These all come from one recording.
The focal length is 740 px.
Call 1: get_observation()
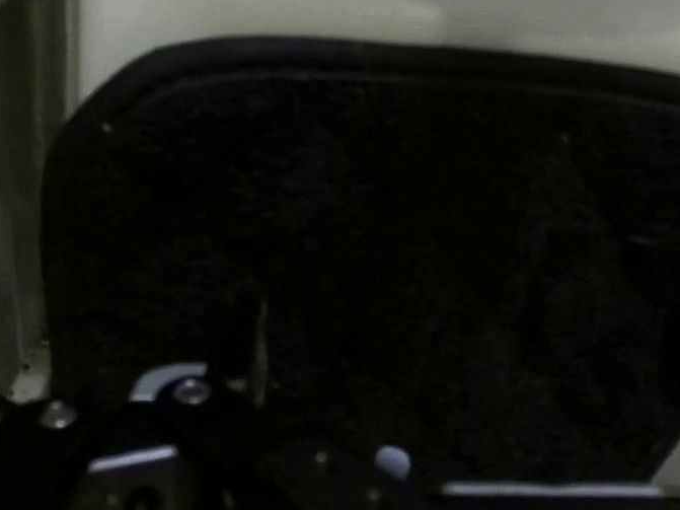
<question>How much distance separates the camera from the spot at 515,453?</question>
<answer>~8.2 inches.</answer>
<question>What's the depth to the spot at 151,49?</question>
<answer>~5.6 inches.</answer>
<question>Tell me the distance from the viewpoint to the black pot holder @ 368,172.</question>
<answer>~5.9 inches.</answer>
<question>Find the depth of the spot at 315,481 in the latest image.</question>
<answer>~3.5 inches.</answer>
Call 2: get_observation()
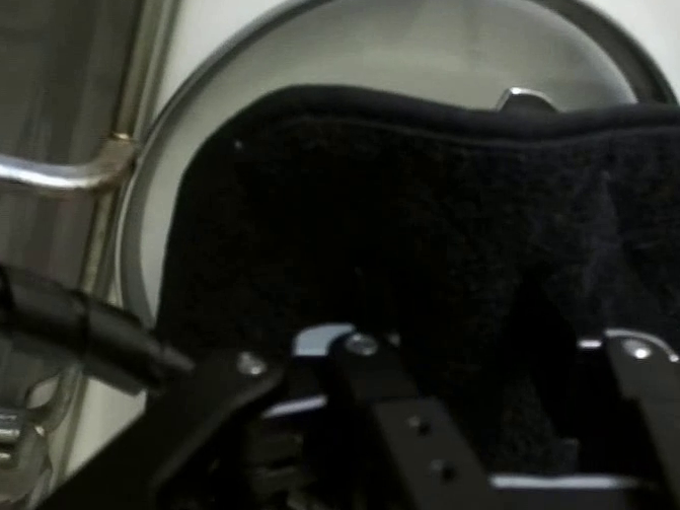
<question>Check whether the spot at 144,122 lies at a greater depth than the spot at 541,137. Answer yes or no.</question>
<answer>Yes.</answer>
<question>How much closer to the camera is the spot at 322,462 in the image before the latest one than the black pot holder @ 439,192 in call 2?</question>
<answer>2.3 inches.</answer>
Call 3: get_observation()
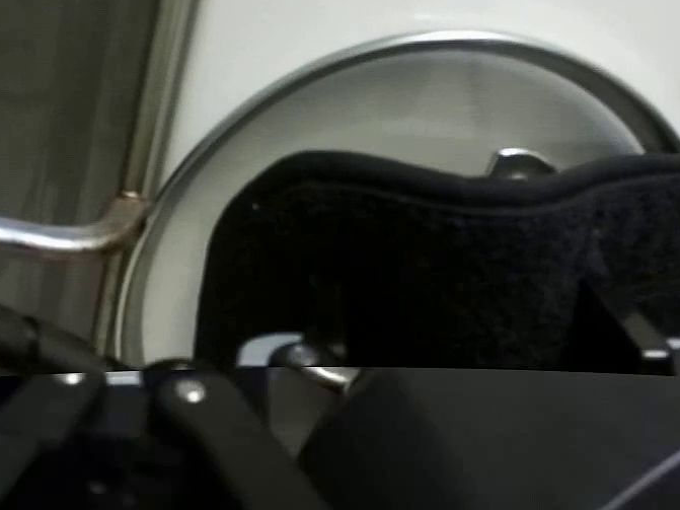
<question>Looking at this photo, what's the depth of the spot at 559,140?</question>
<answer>~7.9 inches.</answer>
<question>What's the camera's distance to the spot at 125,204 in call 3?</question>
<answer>~6.9 inches.</answer>
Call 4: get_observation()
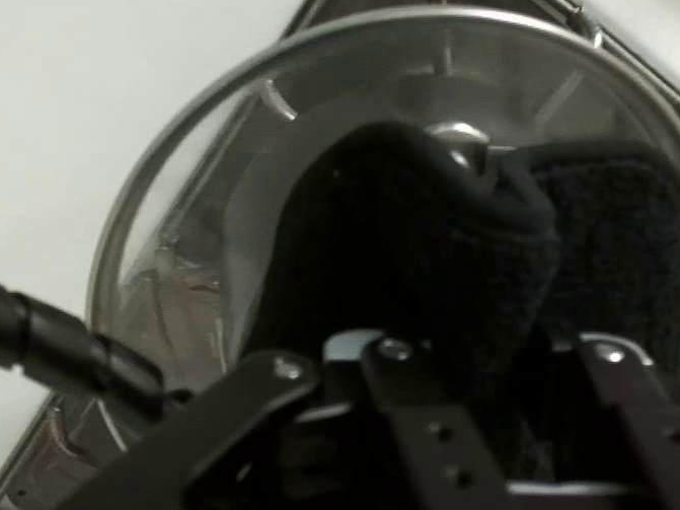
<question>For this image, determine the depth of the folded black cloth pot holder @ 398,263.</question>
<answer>~5.8 inches.</answer>
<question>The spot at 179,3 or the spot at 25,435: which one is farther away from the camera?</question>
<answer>The spot at 25,435.</answer>
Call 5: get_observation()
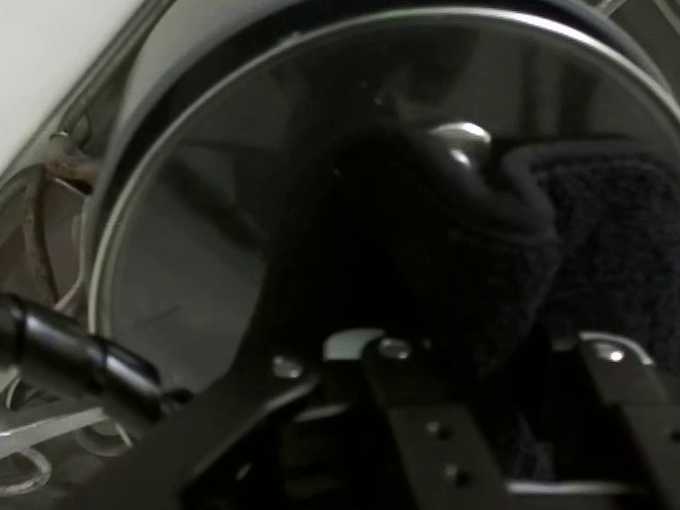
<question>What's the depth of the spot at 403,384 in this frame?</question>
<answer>~4.6 inches.</answer>
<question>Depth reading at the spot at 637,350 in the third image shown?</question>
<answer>~5.2 inches.</answer>
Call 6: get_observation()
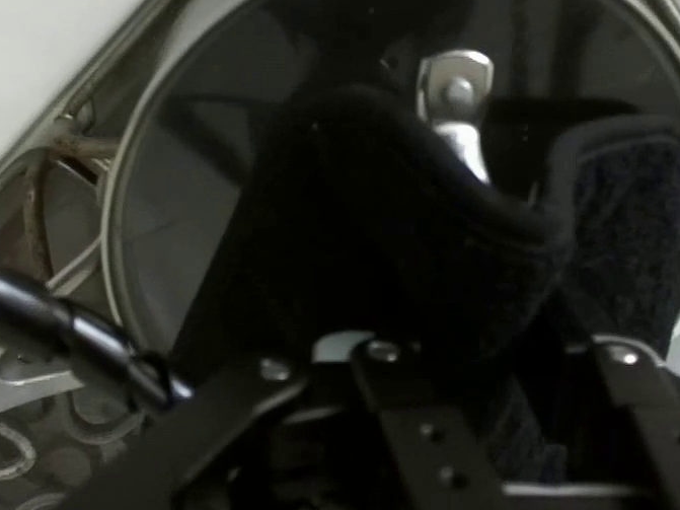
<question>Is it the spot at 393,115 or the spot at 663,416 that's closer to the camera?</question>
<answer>The spot at 663,416.</answer>
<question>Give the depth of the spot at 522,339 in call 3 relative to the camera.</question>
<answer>~6.1 inches.</answer>
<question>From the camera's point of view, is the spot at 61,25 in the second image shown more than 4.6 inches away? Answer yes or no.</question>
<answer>Yes.</answer>
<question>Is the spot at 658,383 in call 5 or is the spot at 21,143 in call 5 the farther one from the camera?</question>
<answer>The spot at 21,143 in call 5.</answer>
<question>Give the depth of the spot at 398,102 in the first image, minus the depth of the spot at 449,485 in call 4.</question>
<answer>2.1 inches.</answer>
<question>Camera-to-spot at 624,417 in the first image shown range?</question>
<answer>~7.9 inches.</answer>
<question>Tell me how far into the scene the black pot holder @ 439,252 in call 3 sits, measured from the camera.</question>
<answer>~5.8 inches.</answer>
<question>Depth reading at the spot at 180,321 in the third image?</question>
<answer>~8.0 inches.</answer>
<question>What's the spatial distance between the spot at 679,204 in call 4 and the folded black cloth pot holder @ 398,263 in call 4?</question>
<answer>~2.5 inches.</answer>
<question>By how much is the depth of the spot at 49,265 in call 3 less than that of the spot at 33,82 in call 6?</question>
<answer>3.5 inches.</answer>
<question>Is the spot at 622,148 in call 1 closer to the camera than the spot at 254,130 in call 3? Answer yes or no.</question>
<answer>Yes.</answer>
